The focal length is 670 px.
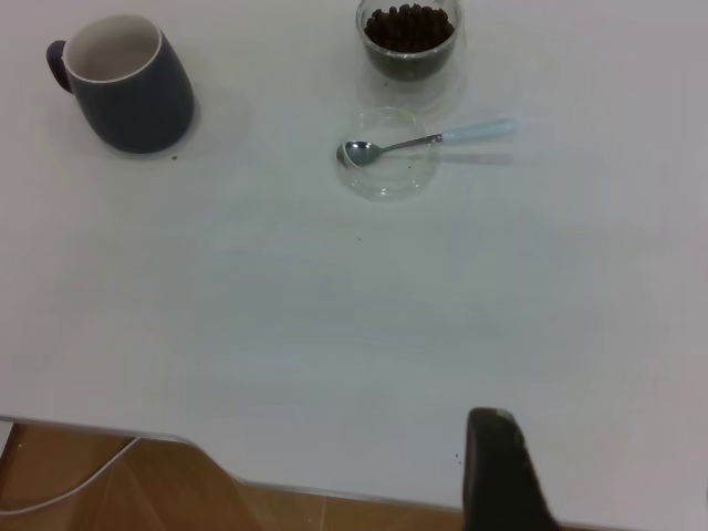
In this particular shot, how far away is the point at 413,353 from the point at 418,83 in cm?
24.5

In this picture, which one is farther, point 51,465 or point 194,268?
point 51,465

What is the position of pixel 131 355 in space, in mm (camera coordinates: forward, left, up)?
(510, 163, -63)

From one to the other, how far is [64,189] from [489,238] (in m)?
0.364

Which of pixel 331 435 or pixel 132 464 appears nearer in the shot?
pixel 331 435

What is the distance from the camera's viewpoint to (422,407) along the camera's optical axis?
474mm

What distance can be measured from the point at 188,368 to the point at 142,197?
0.545 feet

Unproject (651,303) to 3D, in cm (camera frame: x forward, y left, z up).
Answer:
(49.7, -22.2, -2.4)

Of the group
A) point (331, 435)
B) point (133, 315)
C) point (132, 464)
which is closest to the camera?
point (331, 435)

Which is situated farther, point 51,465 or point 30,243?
point 51,465

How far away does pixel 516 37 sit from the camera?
0.631 metres

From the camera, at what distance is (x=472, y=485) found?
0.316ft

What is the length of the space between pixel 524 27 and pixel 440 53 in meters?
0.138

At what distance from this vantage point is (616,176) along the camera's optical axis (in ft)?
1.807

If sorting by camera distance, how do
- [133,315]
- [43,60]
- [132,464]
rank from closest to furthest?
[133,315] → [43,60] → [132,464]

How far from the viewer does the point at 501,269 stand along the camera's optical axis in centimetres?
51.9

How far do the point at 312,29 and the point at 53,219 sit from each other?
0.299 meters

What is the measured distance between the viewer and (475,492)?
94 millimetres

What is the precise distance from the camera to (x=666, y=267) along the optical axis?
510 millimetres

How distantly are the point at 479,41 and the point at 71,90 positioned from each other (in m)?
0.375

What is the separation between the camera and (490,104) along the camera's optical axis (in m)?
0.596

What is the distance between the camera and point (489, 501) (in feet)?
0.299

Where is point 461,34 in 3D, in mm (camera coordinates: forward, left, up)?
(637, -107, 223)
